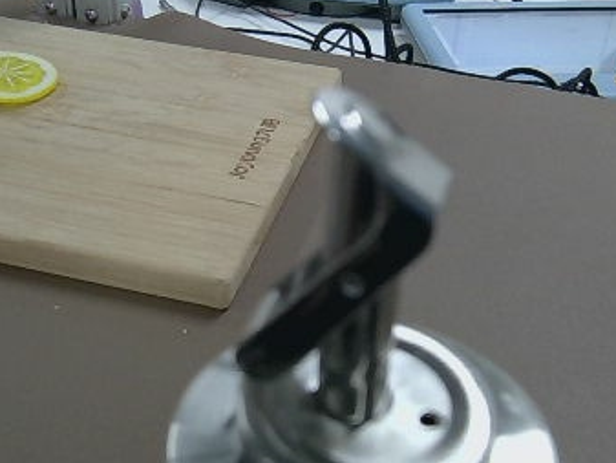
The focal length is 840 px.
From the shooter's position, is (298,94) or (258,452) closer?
(258,452)

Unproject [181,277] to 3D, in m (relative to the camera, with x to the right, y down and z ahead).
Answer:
(-0.057, 0.021, 0.377)

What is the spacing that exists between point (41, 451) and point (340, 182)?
0.259 metres

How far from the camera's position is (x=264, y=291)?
0.393 metres

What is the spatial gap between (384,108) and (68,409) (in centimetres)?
30.6

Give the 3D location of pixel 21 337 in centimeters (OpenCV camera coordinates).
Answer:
(-12.3, 4.5, 35.8)

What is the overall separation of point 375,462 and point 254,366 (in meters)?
0.020

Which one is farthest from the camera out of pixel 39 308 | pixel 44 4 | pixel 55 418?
pixel 44 4

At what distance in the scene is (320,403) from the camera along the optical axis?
10.8 cm

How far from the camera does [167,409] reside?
330 mm

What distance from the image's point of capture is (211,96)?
519 mm

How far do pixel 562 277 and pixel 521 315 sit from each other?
4.0 cm

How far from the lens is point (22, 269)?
39.7cm

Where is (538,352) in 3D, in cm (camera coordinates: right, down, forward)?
(10.1, 5.3, 37.0)

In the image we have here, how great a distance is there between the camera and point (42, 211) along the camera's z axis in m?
0.408

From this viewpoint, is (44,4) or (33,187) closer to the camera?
(33,187)

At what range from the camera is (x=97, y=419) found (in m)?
0.323

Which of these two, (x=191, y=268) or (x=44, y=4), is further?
(x=44, y=4)

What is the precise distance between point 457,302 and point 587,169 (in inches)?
6.26

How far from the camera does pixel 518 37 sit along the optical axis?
86.5cm

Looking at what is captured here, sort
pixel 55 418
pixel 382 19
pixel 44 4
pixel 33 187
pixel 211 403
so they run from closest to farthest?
1. pixel 211 403
2. pixel 55 418
3. pixel 33 187
4. pixel 44 4
5. pixel 382 19

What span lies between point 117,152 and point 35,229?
78mm

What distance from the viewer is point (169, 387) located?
0.340 metres
